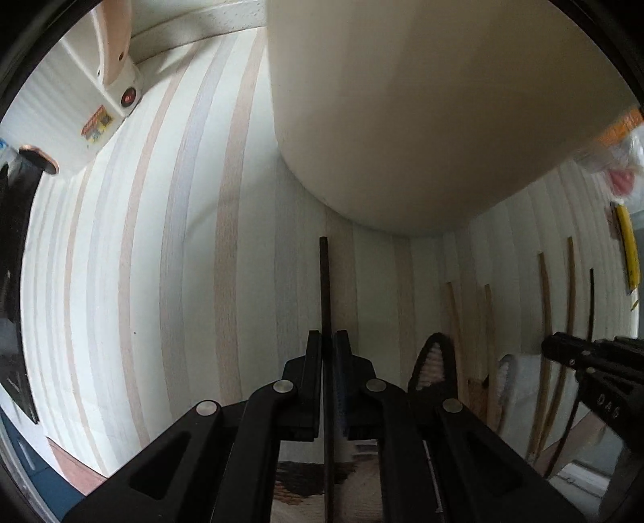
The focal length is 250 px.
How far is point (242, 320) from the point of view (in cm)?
9.3

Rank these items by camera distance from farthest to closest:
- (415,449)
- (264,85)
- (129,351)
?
(264,85) > (129,351) > (415,449)

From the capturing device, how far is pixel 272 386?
76 millimetres

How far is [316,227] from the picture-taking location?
0.330 ft

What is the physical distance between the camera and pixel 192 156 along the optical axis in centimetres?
10.1

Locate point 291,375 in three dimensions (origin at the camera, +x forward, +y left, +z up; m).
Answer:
(0.084, 0.012, -0.037)

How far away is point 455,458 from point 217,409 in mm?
71

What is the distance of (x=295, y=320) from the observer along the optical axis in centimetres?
9.5

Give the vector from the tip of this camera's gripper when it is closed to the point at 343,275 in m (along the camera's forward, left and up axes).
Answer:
(-0.031, -0.009, 0.034)

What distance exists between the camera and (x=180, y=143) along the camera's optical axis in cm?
10.1

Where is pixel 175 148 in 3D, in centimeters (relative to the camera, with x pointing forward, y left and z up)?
(10.1, 7.8, 6.7)

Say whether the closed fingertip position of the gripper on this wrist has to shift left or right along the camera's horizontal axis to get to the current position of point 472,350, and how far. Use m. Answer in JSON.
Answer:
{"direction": "right", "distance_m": 0.072}

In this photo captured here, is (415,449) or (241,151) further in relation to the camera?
(241,151)

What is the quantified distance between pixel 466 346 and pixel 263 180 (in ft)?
0.396

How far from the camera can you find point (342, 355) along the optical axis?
90 millimetres

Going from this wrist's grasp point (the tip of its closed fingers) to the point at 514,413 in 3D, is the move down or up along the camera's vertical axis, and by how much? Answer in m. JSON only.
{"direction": "down", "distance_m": 0.047}

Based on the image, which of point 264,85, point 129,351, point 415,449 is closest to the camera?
point 415,449

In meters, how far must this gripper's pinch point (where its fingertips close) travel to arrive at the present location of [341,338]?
0.037

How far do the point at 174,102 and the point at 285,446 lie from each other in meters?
0.198

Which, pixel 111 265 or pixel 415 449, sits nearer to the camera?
pixel 415 449

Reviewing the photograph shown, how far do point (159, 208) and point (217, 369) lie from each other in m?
0.080

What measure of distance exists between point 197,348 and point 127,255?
0.059m

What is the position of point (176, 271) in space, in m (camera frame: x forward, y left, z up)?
(0.094, 0.064, 0.001)

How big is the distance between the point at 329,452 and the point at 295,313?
0.220ft

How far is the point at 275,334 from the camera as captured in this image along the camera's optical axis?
0.307 feet

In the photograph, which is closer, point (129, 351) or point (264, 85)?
point (129, 351)

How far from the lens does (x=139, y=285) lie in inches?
3.61
